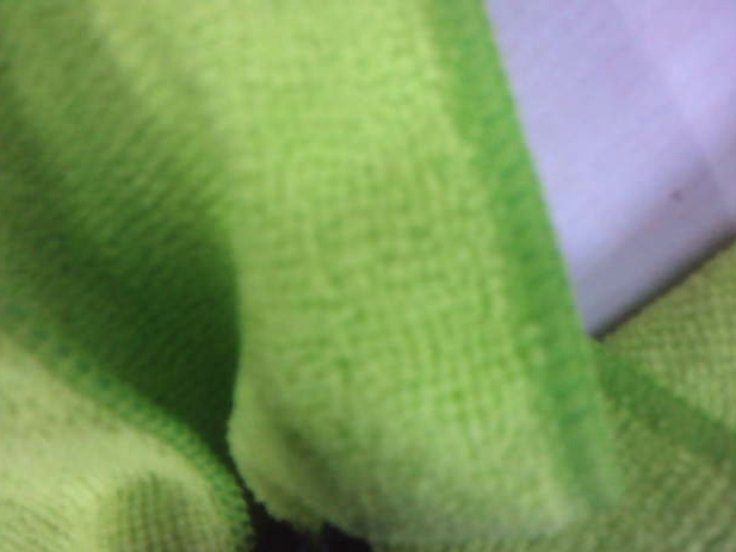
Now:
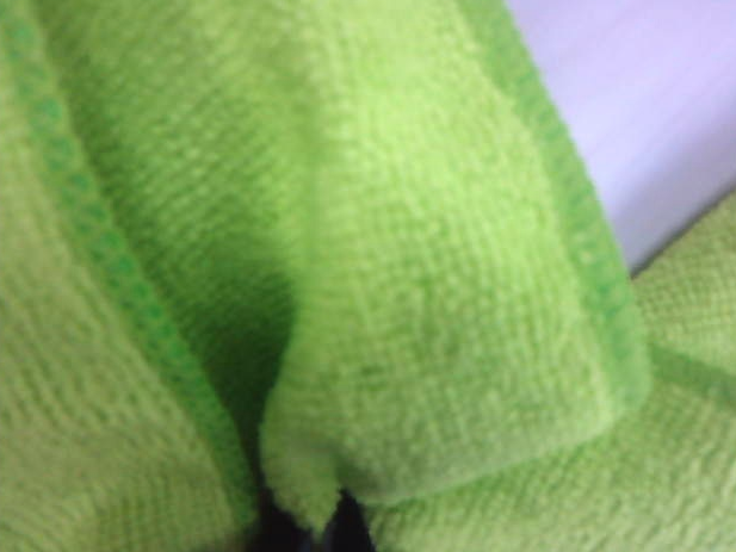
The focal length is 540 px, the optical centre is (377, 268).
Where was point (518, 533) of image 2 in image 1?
out of view
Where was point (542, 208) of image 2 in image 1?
moved
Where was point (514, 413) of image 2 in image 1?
moved
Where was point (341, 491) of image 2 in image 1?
moved
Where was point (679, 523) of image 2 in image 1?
out of view
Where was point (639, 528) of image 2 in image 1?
out of view
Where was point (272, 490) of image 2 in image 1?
moved
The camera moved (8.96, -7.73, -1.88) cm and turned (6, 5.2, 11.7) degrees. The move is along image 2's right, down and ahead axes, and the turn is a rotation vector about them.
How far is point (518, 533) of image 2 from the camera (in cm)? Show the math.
In image 1: out of view, so can't triangulate
Depth by eye ≈ 9.1 cm
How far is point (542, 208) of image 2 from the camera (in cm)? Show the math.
In image 1: it moved, so can't triangulate
Depth by eye ≈ 8.2 cm
